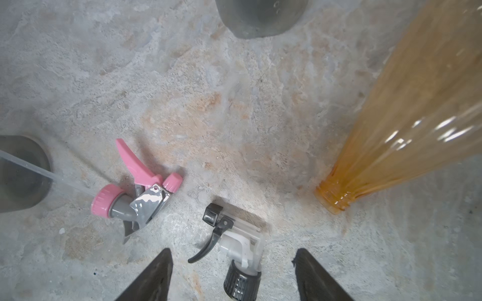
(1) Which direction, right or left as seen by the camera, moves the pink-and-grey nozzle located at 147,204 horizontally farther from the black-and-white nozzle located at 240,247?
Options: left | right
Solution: left
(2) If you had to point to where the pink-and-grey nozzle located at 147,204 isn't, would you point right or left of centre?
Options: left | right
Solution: right
